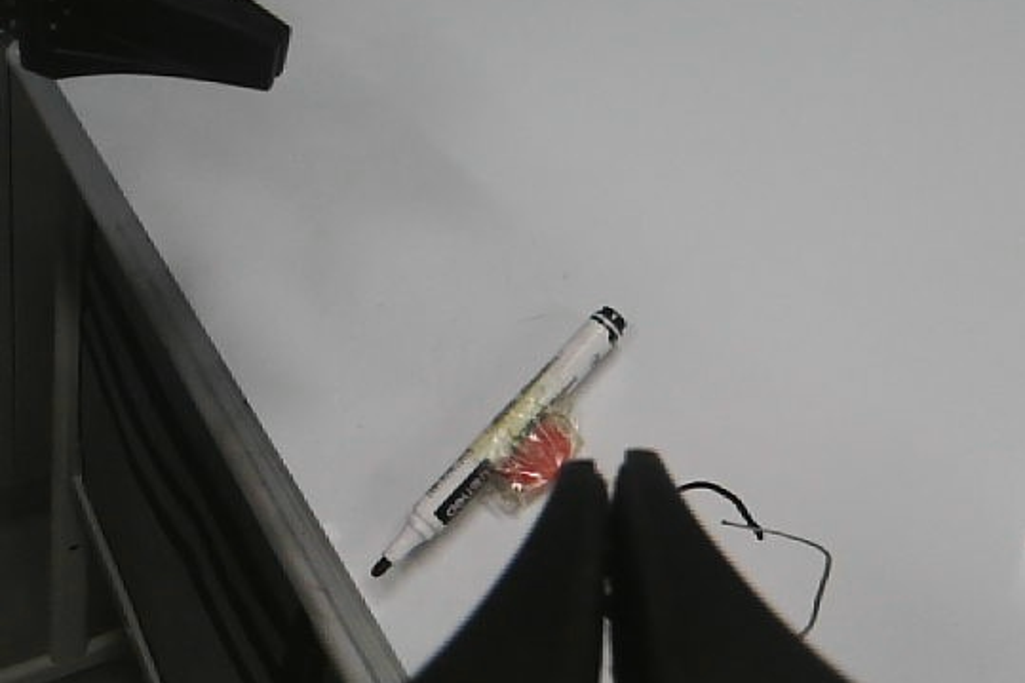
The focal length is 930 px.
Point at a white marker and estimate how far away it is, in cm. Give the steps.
Location: (584, 349)
Opposite edges: (374, 576), (618, 314)
Apparent span = √((618 − 374)² + (576 − 314)²) = 358 px
True span ≈ 14.1 cm
Distance from the camera = focal length × true span ÷ apparent span = 930 × 14.1 ÷ 358 = 36.6 cm
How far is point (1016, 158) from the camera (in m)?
0.414
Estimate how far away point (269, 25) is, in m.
0.291
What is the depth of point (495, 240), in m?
0.454
